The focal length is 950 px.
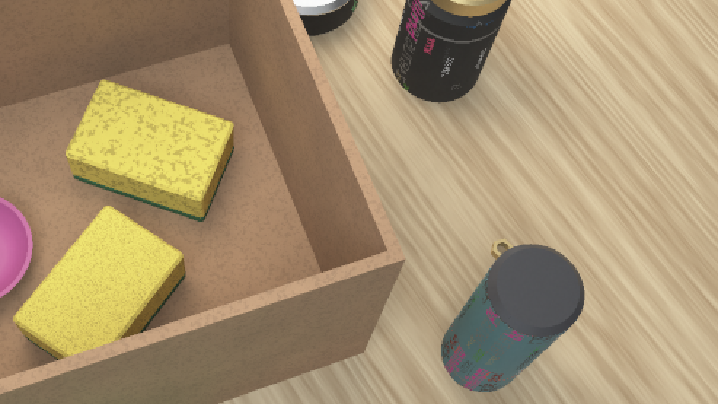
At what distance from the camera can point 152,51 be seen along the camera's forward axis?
0.68 meters

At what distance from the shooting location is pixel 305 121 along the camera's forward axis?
0.56 m

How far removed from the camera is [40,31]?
612 mm

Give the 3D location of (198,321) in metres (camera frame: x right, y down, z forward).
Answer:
(-0.076, 0.057, 0.446)

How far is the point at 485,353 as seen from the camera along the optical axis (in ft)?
1.82

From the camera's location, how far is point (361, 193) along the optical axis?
48.7cm

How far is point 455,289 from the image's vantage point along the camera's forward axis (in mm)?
652

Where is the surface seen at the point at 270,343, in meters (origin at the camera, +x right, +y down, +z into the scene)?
(-0.049, 0.078, 0.517)

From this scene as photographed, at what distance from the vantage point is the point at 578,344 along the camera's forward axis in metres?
0.65

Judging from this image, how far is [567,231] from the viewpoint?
68.1cm

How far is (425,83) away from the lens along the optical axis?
0.69 meters
